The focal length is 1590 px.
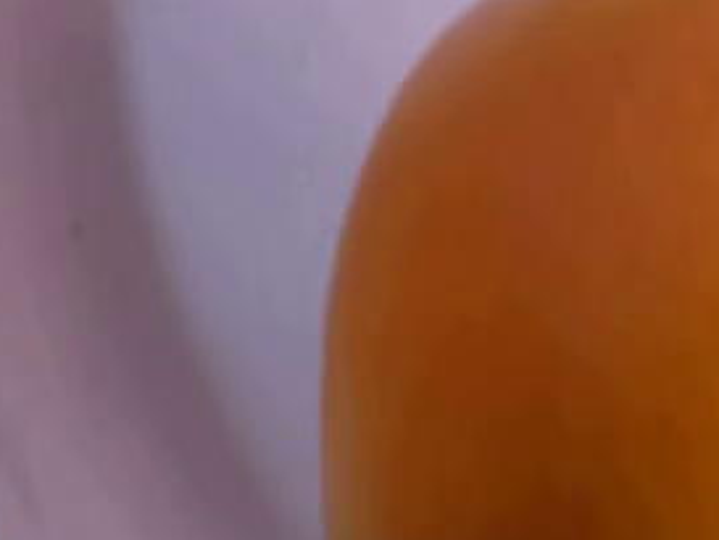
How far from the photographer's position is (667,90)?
0.090 m

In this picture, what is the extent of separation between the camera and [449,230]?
0.313 ft

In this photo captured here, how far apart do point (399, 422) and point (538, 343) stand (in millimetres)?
12

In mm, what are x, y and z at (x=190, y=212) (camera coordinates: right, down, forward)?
(-16, -6, 156)

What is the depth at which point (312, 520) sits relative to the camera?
0.546 ft

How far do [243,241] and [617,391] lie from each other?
77 millimetres

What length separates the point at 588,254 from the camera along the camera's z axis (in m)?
0.088

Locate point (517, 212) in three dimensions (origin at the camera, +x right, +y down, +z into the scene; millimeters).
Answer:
(9, -3, 92)

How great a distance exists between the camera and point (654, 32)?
9.2 cm

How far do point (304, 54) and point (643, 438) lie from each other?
2.97 inches

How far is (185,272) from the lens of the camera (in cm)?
15.8

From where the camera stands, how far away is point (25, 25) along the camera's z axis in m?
0.147

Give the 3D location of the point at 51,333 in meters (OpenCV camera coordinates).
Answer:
(-0.031, 0.006, 0.157)

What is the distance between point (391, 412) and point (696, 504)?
2.1cm

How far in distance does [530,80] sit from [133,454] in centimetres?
7.9

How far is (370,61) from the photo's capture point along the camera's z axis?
0.151 metres

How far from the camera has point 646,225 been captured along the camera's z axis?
87 mm

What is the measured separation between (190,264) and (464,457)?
0.236 feet
